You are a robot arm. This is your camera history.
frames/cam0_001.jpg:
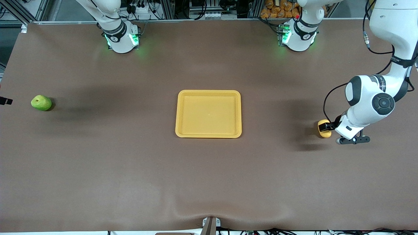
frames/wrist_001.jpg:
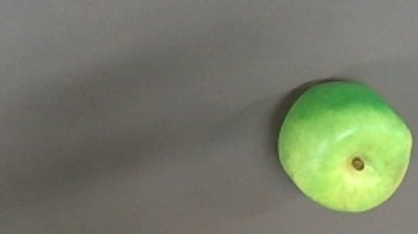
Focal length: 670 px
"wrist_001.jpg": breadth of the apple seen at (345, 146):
82 mm
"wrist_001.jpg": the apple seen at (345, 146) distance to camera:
403 mm
